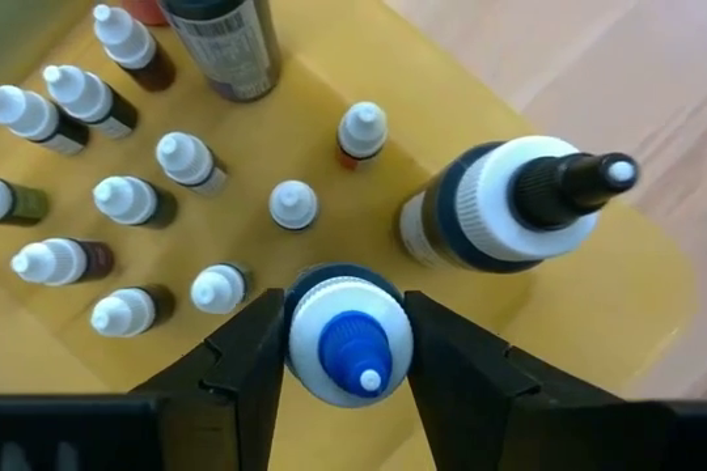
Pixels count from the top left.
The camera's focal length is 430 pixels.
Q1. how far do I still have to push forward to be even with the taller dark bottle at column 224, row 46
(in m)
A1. 0.055 m

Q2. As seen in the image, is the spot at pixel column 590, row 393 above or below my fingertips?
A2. below

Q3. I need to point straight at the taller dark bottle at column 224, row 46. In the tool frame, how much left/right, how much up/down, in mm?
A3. 39 mm to the left / 68 mm up

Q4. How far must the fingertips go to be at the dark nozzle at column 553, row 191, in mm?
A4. 54 mm

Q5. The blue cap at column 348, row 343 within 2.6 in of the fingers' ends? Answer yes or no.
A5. yes

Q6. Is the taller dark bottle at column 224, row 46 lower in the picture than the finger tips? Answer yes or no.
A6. no

